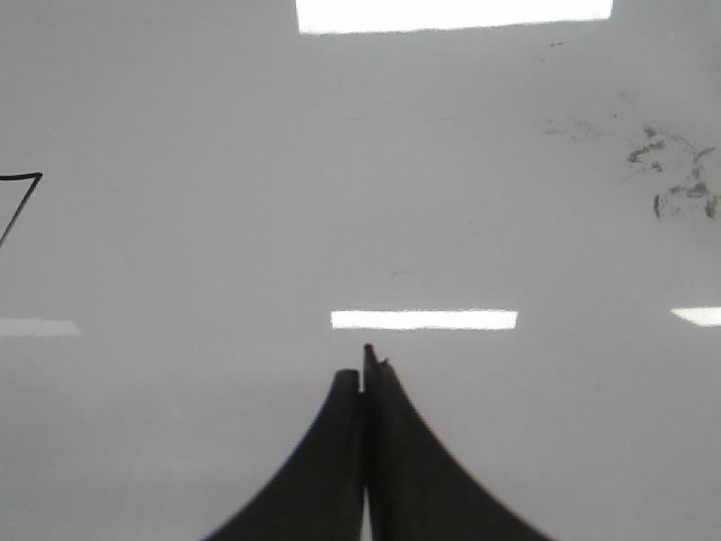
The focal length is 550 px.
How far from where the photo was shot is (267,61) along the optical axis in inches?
13.94

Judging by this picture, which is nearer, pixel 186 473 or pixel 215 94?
pixel 186 473

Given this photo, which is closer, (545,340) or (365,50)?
(545,340)

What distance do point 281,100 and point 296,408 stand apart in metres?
0.189

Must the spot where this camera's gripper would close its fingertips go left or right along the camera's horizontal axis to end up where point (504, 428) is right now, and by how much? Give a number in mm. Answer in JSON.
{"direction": "right", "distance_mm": 80}

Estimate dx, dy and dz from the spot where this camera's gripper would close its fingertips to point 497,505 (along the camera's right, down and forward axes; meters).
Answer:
(0.014, -0.002, -0.048)

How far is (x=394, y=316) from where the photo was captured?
1.075ft

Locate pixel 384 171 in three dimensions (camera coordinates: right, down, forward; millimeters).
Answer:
(17, -53, 341)

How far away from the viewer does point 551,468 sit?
0.310 meters

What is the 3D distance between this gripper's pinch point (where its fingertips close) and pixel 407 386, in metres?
0.212

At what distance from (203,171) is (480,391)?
0.213 m

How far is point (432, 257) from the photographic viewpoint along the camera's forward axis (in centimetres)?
33.1

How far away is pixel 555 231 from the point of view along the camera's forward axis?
329 millimetres

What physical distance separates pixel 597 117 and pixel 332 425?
31.2 centimetres

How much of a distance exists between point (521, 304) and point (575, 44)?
0.166 metres

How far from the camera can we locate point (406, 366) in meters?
0.323

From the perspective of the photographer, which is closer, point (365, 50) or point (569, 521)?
point (569, 521)

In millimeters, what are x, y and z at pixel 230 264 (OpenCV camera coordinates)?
(-77, 4, 338)

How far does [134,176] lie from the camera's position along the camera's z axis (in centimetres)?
34.9

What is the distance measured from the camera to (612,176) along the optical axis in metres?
0.333

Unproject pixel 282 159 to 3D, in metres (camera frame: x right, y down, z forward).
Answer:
(-0.047, -0.061, 0.345)

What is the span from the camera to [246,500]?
0.318m

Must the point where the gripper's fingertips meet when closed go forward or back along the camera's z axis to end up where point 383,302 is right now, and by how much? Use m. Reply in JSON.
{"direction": "forward", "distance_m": 0.213}

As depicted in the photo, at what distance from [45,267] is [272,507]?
33.1cm

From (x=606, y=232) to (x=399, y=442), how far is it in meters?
0.285
